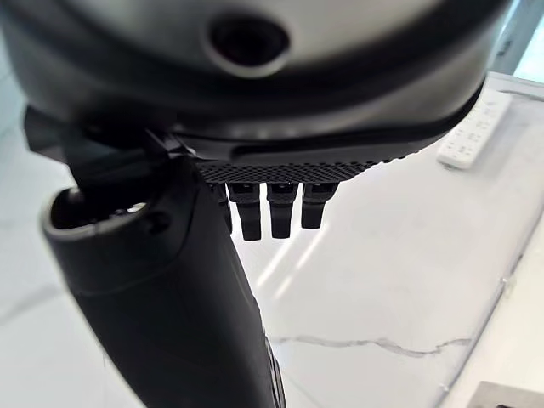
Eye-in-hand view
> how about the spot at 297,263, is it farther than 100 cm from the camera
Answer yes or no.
no
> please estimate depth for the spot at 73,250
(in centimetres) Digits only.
4.9
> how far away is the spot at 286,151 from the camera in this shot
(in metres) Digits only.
0.069
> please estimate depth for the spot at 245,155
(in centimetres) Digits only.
6.8
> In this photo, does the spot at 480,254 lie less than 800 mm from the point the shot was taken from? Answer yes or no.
yes
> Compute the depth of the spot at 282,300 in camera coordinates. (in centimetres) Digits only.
53.1
